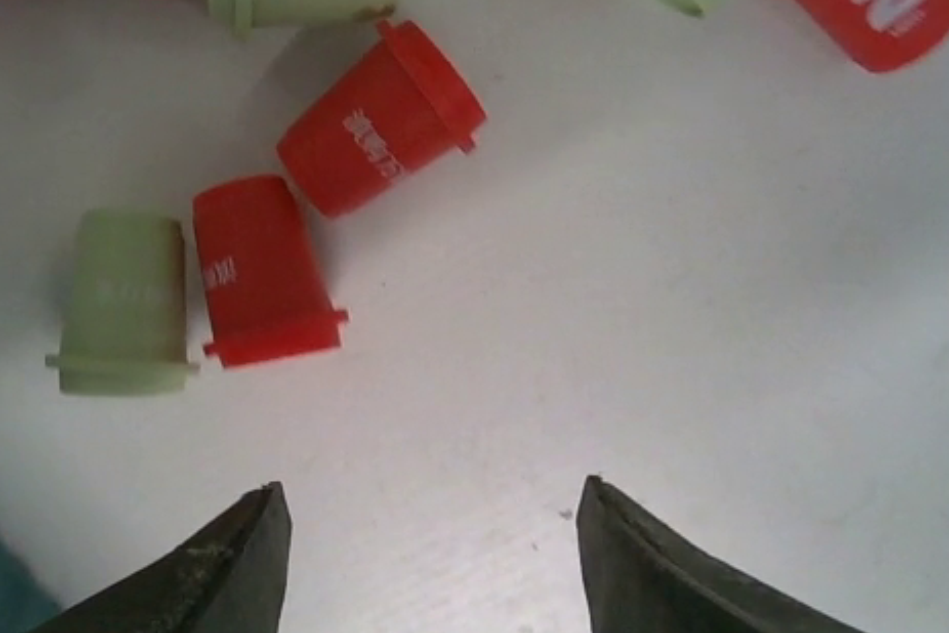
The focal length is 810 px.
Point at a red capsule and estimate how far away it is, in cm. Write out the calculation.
Pixel: (263, 271)
Edges: (250, 179), (280, 359)
Apparent size = √((280 − 250)² + (359 − 179)²) = 182 px
Physical size ≈ 4.2 cm
Distance from the camera = focal length × physical size ÷ apparent size = 810 × 4.2 ÷ 182 = 18.7 cm
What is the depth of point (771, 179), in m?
0.213
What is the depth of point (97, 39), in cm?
19.5
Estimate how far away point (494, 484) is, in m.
0.229
